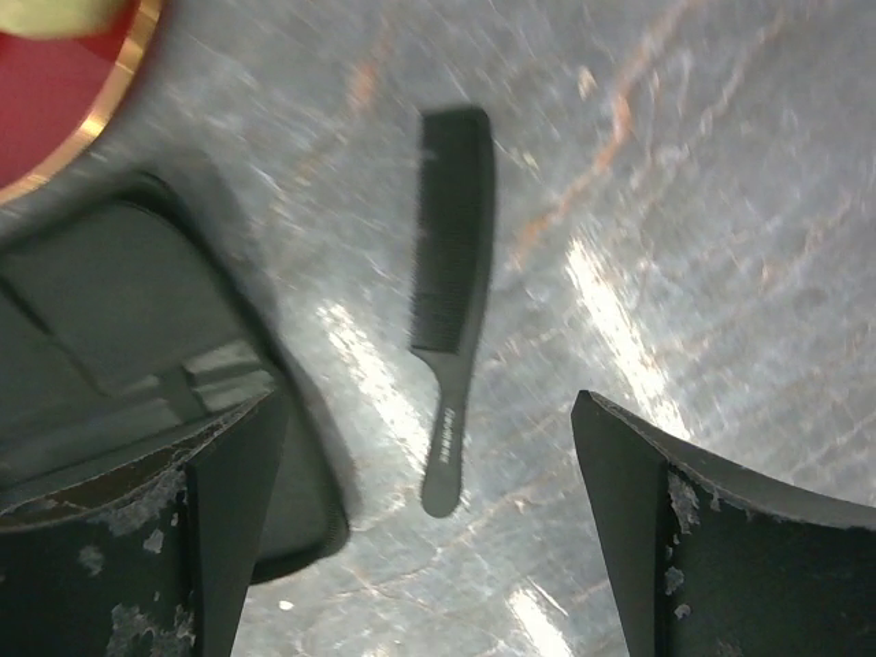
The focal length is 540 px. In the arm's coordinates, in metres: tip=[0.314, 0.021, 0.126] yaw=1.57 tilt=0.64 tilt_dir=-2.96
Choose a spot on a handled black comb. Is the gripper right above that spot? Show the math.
Handled black comb: at (457, 174)
Where the gripper would land: (463, 318)
Offset right in the picture ≈ -0.003 m
Offset up in the picture ≈ 0.067 m
Picture right, in the arm's axes = (cos(yaw), sin(yaw)) = (cos(1.57), sin(1.57)) = (0.001, 1.000)
Picture up, in the arm's axes = (-sin(yaw), cos(yaw)) = (-1.000, 0.001)
Move = offset right × picture right + offset up × picture up = -0.003 × (0.001, 1.000) + 0.067 × (-1.000, 0.001) = (-0.067, -0.003) m
New position = tip + move = (0.314, 0.021) + (-0.067, -0.003) = (0.247, 0.018) m
Length of the move = √((-0.067)² + (-0.003)²) = 0.067 m
Lined up (within 0.02 m)? 0.067 ≥ 0.02, so no
